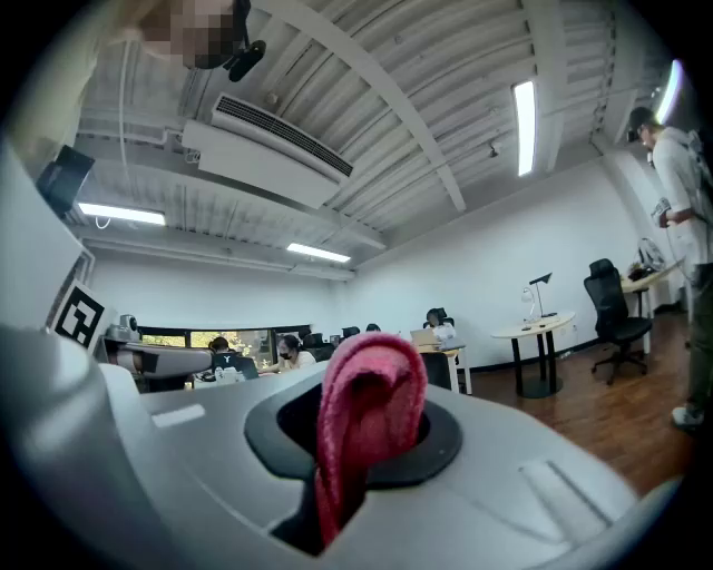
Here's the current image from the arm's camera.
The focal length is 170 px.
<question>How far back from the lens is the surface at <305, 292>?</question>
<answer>About 388.9 centimetres.</answer>
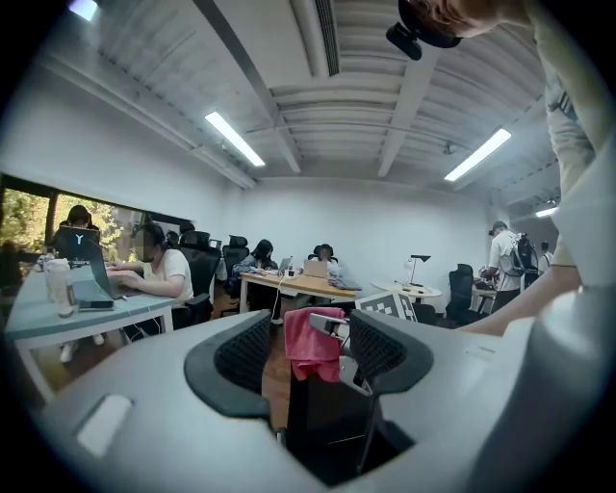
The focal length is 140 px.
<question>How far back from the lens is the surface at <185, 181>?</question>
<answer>About 211.1 centimetres.</answer>
